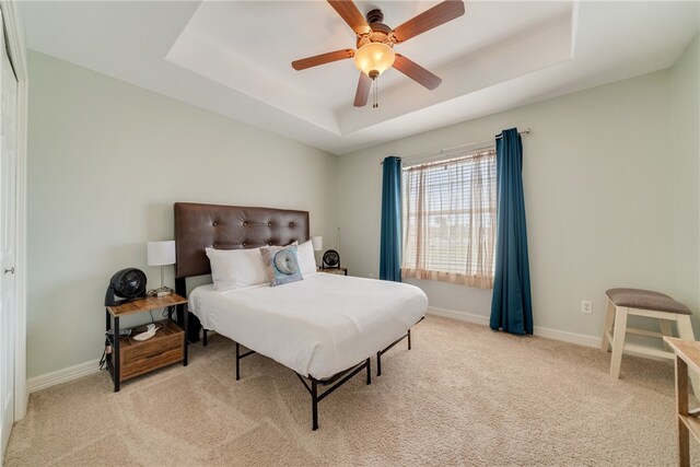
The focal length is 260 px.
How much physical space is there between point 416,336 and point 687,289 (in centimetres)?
219

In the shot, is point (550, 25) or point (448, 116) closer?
point (550, 25)

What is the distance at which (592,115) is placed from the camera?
2492 millimetres

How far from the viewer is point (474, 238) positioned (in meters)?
3.18

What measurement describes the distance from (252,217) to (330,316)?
6.46 ft

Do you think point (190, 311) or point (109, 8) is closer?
point (109, 8)

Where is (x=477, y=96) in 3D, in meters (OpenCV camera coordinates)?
(1.27, -1.36, 2.58)

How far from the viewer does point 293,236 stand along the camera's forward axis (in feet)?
11.8

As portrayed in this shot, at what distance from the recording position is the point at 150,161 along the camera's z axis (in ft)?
8.12

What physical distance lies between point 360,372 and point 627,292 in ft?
7.43

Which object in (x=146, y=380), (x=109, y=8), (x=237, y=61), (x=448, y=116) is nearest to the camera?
(x=109, y=8)

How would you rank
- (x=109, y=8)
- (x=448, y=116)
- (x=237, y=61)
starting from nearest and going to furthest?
(x=109, y=8)
(x=237, y=61)
(x=448, y=116)

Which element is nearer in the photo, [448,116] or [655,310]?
[655,310]

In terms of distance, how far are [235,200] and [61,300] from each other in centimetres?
168

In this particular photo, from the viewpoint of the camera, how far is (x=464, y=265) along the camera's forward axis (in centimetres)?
326

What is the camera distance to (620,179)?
2375 millimetres

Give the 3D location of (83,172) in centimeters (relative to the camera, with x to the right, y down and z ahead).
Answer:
(-217, -50, 211)

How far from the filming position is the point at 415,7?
74.7 inches

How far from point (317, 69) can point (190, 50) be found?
3.59ft

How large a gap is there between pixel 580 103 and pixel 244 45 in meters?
3.21

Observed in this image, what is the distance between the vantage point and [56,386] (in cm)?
194

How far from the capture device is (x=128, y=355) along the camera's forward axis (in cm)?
194

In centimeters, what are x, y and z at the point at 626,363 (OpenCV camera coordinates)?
(232, 109, 218)
